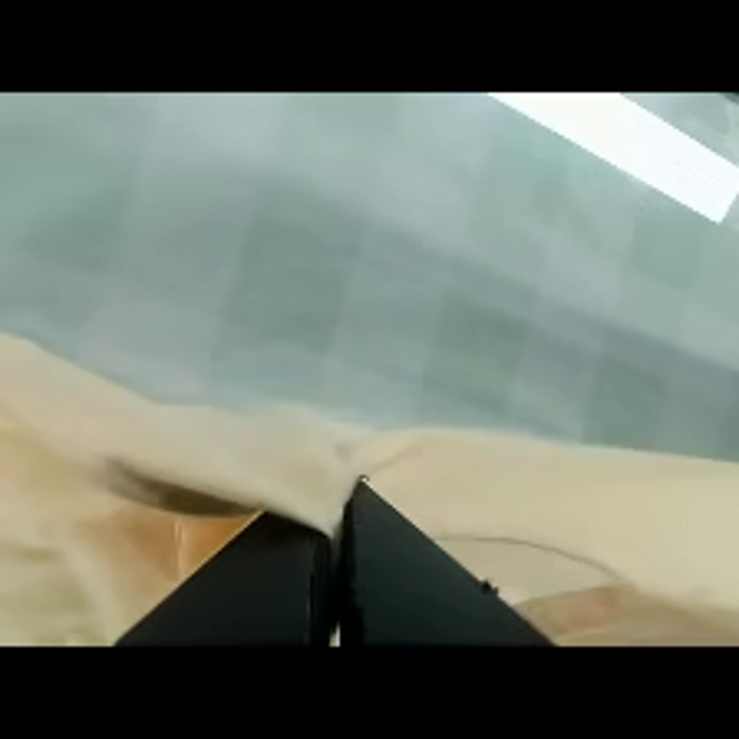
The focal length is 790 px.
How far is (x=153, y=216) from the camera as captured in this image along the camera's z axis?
0.246m

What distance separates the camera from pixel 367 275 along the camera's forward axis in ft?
0.908

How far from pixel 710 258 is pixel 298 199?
190mm

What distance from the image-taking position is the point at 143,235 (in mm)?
245

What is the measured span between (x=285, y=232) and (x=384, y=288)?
0.041 meters

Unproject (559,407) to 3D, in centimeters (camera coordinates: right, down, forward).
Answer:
(8.4, 1.0, 31.0)

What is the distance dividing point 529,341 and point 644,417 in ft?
0.216

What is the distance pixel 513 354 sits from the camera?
0.301 meters

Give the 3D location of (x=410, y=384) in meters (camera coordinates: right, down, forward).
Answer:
(0.024, 0.001, 0.284)

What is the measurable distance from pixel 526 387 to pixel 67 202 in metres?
0.176

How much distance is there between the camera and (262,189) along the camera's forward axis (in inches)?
10.26

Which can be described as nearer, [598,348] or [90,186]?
[90,186]

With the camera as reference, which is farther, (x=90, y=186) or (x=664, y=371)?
(x=664, y=371)

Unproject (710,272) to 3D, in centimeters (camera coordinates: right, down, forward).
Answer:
(15.8, -4.8, 34.3)

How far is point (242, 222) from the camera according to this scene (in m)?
0.258

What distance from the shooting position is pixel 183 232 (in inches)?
9.86

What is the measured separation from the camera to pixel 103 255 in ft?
0.789

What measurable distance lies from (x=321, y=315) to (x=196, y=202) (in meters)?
0.055

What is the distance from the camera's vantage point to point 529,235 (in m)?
0.304
